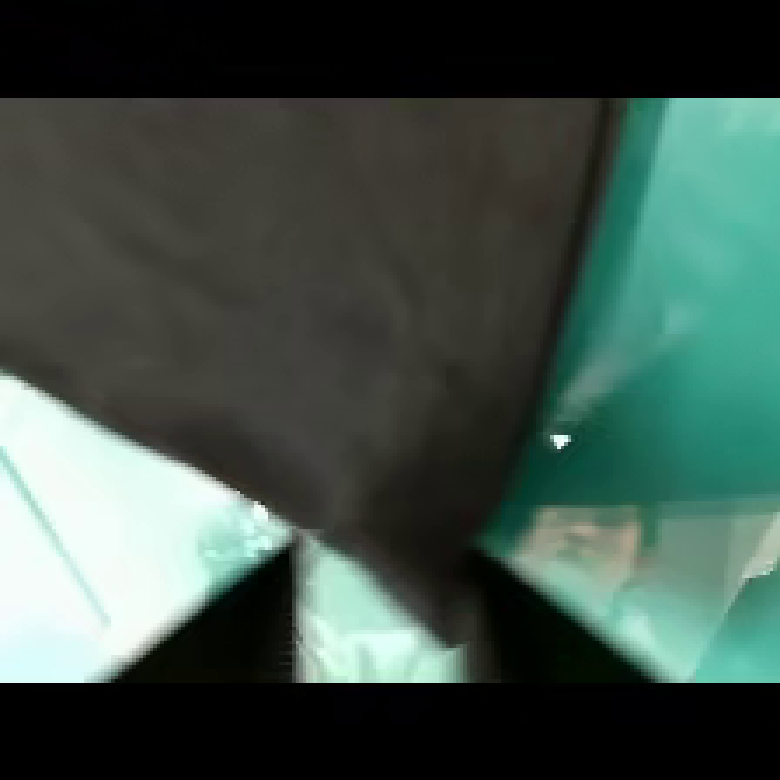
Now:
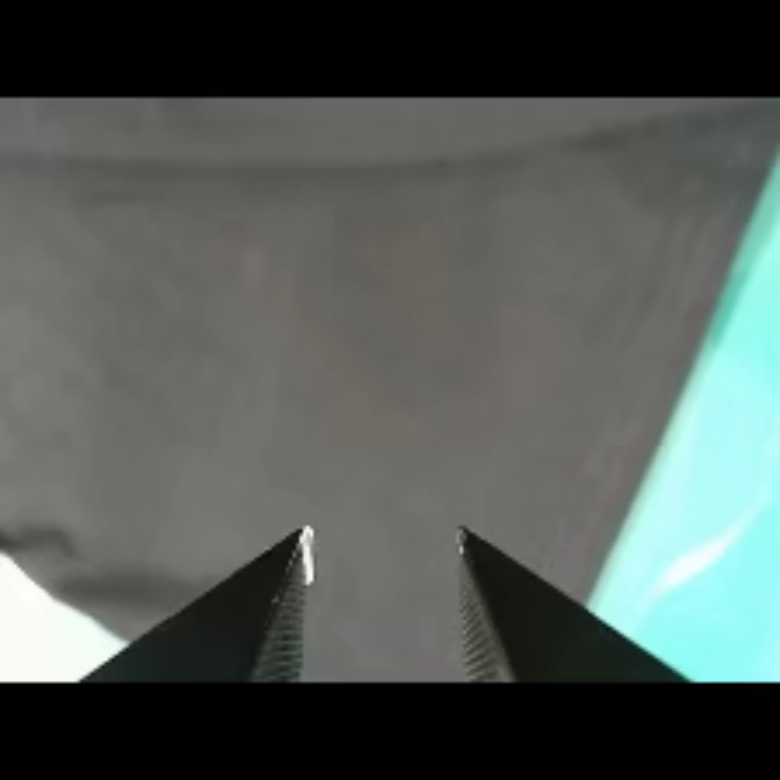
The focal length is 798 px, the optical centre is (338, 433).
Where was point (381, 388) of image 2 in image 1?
out of view
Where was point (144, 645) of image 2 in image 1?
on the gripper
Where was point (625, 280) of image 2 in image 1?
out of view
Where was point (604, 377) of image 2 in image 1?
out of view
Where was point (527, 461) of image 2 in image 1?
out of view
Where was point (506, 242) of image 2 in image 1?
out of view
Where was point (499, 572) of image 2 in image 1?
on the gripper
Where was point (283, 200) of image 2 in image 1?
out of view
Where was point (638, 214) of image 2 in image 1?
out of view
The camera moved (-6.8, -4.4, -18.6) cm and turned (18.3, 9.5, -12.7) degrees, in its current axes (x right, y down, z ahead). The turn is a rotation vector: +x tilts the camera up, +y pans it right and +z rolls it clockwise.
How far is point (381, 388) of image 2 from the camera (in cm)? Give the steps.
Match in image 1: out of view, so can't triangulate
Depth by eye ≈ 32.6 cm
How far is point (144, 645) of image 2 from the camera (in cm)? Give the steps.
Match in image 1: it moves with the camera, so can't triangulate
Depth by eye ≈ 11.2 cm
